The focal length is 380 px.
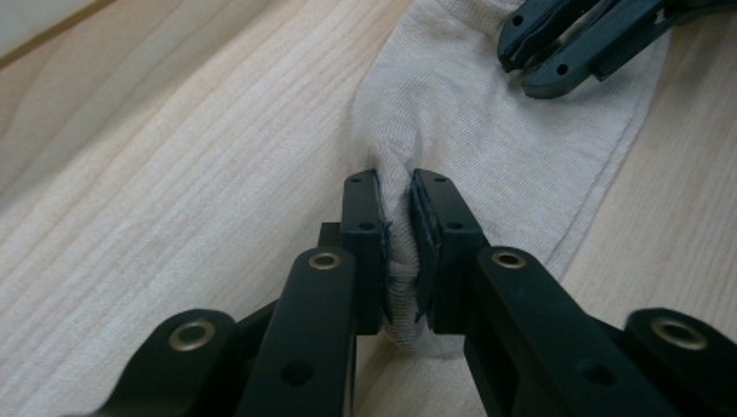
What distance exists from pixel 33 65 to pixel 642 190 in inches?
8.12

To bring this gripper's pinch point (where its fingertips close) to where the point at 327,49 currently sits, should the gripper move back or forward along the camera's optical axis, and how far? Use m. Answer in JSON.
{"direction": "forward", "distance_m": 0.024}

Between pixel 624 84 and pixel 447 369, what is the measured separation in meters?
0.13

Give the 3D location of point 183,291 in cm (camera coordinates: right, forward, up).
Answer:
(-5.0, 10.2, -2.2)

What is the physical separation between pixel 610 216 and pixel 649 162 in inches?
1.16

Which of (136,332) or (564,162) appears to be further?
(564,162)

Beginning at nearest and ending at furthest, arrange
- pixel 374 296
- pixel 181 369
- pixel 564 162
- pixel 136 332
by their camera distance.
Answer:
1. pixel 181 369
2. pixel 374 296
3. pixel 136 332
4. pixel 564 162

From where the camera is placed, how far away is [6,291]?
9.7 centimetres

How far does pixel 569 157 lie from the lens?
123 millimetres

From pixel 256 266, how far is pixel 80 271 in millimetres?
46

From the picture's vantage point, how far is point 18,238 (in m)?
0.10

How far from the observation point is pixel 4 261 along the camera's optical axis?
0.10 meters

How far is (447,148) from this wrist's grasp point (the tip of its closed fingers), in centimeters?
2.5

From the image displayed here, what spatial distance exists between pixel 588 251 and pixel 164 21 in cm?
16.3

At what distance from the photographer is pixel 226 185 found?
0.373ft

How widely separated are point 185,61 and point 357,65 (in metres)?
0.06

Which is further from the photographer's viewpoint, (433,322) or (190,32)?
(190,32)

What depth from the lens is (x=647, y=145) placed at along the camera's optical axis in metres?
0.14

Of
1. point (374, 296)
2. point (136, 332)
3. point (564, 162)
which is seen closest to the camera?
point (374, 296)

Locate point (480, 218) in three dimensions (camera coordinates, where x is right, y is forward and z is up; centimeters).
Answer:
(3.3, 11.1, -0.3)

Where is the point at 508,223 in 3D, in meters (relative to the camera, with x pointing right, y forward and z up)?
(0.041, 0.112, -0.004)

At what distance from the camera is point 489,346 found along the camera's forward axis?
6.9cm

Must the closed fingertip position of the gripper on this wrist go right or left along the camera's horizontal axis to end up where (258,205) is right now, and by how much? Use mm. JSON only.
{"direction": "left", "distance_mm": 43}

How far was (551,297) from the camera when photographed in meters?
0.06

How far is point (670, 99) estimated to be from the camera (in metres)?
0.15

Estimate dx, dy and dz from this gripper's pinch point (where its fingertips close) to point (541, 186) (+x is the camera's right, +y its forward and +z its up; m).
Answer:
(0.044, 0.006, 0.009)

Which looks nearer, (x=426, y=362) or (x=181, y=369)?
(x=181, y=369)
